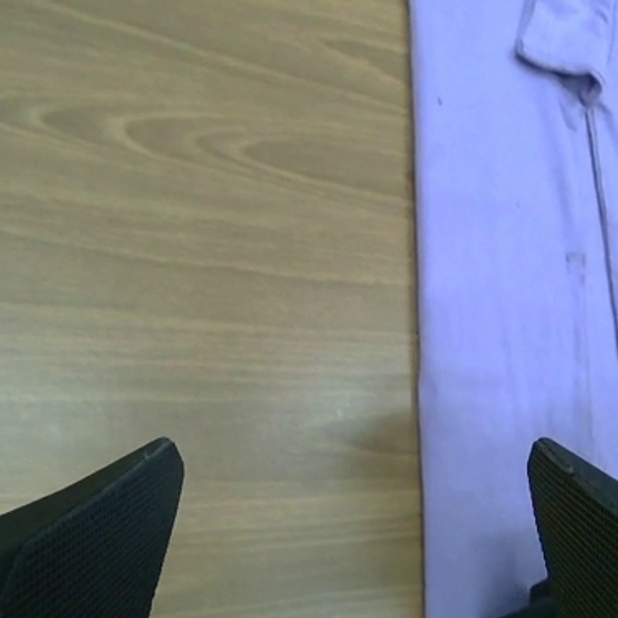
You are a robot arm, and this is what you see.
**Could you tell me how far to the left or right the lavender cloth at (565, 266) is from the fingers in m? Return JSON. Positive means right.**
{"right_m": 0.126}

**Along the approach direction, how far is the lavender cloth past the fingertips in m? Return JSON.**
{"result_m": 0.232}

